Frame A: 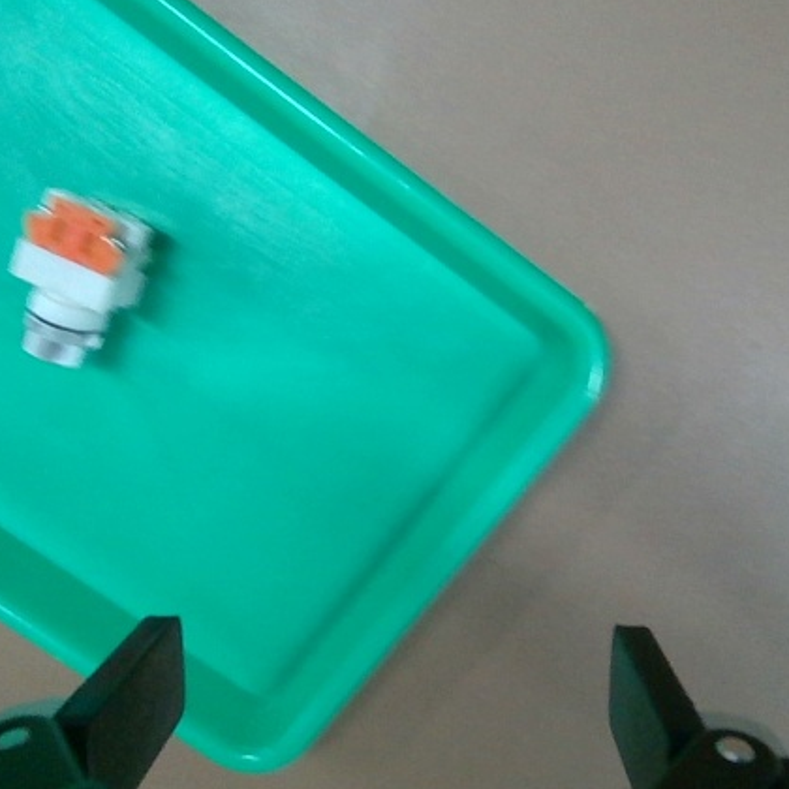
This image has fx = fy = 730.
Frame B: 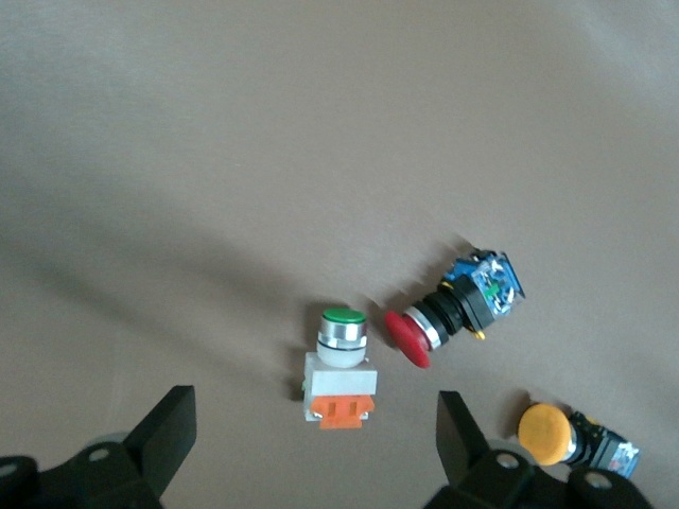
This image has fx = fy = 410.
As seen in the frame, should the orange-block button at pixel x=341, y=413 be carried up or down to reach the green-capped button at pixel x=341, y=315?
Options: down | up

up

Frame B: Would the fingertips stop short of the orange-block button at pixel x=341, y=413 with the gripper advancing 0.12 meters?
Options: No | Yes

No

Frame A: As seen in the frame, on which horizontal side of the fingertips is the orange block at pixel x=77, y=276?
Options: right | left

left

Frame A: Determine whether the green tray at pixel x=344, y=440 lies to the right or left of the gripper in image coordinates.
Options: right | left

left

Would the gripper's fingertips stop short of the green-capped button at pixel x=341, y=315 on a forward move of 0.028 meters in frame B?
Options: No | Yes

Yes

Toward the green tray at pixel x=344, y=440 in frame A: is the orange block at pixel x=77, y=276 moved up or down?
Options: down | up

down

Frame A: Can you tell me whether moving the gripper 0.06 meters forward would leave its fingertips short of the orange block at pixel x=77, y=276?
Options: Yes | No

Yes

